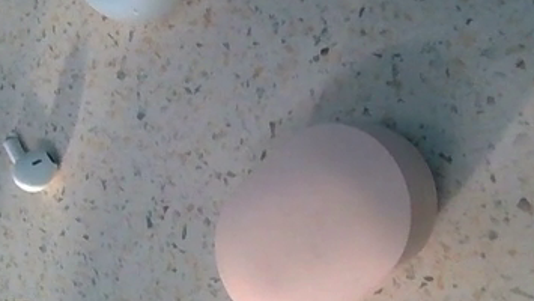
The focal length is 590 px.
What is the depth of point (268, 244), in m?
0.145
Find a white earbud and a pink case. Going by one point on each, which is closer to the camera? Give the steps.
White earbud: pixel (30, 164), depth ≈ 22.6 cm
Pink case: pixel (318, 224), depth ≈ 13.6 cm
Depths: 13.6 < 22.6
Closer: pink case
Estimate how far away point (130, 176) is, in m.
0.208
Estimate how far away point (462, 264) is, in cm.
14.4
